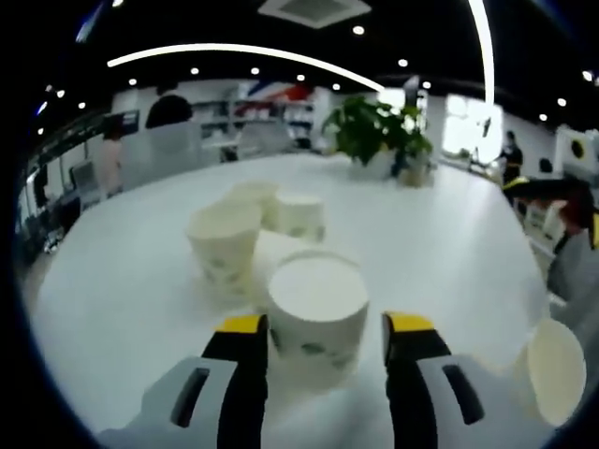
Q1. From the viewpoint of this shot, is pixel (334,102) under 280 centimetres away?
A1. No

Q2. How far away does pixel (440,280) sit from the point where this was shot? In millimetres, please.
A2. Close to 217 millimetres.

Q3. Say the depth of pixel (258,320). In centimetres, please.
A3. Estimated at 9.5 centimetres.

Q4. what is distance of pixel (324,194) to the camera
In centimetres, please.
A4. Its depth is about 48.2 centimetres.

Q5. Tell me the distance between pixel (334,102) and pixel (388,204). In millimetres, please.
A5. The distance is about 6753 millimetres.

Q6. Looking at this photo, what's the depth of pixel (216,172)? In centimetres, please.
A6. It's 69.9 centimetres away.

